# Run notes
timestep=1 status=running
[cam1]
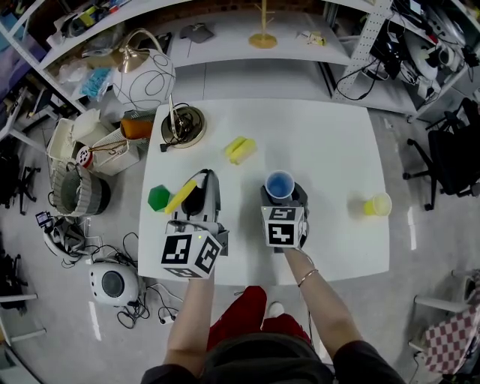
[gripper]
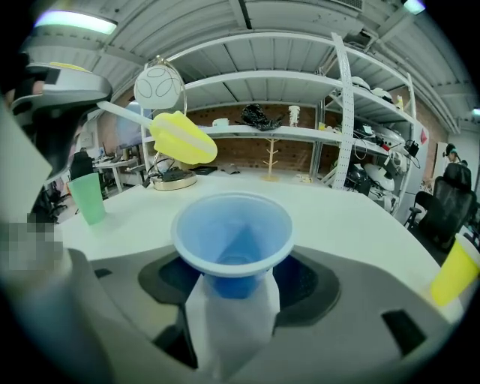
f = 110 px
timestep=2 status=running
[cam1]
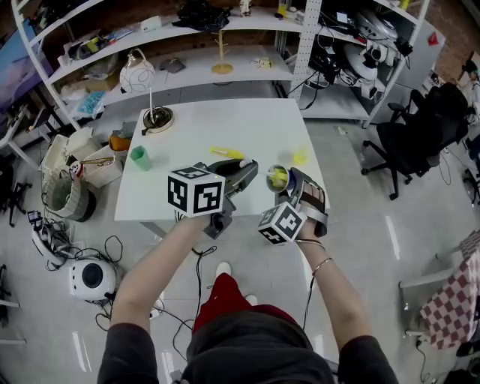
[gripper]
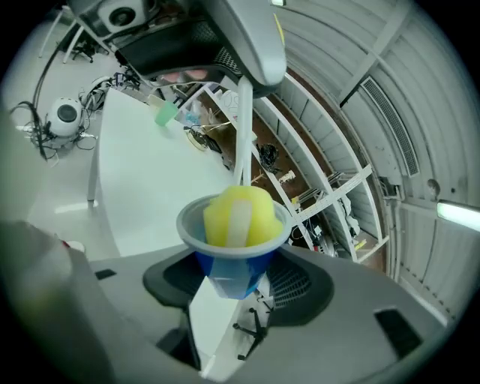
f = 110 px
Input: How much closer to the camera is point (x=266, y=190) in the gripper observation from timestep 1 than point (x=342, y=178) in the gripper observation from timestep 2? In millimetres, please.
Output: 969 mm
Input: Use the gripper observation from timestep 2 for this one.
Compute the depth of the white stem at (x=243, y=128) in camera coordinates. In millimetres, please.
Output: 70 mm
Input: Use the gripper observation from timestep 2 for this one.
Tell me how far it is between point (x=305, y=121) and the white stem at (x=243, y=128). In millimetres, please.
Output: 1869 mm
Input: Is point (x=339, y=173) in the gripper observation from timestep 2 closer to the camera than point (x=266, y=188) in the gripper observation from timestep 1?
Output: no
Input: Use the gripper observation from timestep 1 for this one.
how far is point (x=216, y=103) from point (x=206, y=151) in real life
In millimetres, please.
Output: 1574 mm
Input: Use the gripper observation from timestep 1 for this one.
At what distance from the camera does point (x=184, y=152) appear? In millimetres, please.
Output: 143 mm
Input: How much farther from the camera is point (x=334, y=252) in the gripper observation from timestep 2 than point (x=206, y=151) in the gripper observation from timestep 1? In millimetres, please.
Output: 884 mm
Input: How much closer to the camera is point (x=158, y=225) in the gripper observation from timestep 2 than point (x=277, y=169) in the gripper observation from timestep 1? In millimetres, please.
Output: 1292 mm
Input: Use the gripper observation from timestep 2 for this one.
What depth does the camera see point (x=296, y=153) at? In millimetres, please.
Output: 1359 mm
